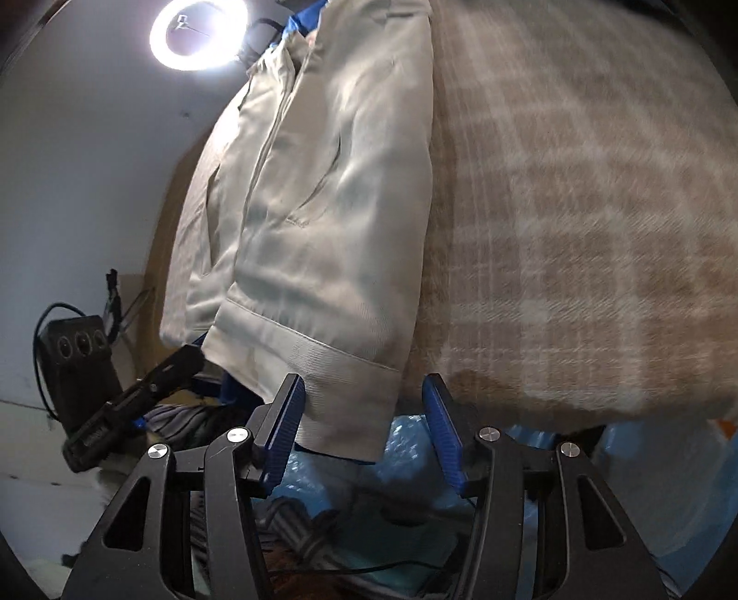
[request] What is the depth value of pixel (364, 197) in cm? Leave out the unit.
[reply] 12.5
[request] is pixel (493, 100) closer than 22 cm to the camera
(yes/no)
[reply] Yes.
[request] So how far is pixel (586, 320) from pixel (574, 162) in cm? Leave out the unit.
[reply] 7.2
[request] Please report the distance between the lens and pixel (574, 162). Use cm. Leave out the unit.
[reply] 8.9
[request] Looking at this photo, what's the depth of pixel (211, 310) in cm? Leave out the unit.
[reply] 24.1
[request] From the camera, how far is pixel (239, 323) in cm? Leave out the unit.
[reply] 15.9
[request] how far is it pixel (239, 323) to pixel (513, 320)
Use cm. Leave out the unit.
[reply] 14.6
